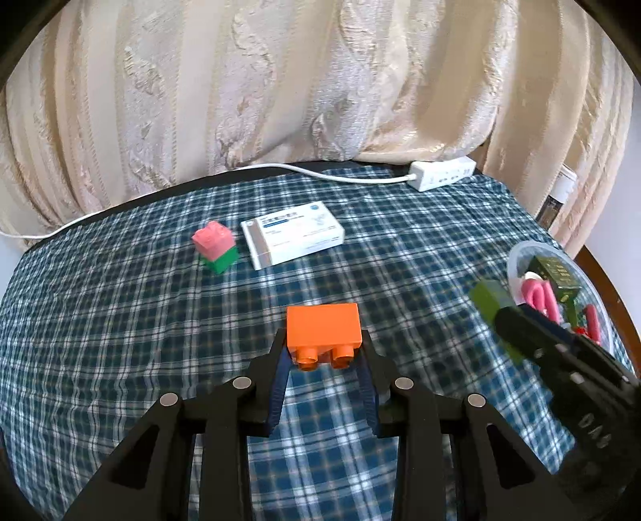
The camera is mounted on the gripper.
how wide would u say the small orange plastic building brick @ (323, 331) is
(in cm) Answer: 3.1cm
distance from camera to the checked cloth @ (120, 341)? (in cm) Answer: 17.8cm
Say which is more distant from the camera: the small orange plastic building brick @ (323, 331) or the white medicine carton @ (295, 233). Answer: the white medicine carton
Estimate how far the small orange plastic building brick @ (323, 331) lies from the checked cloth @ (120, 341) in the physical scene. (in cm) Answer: 22.0cm
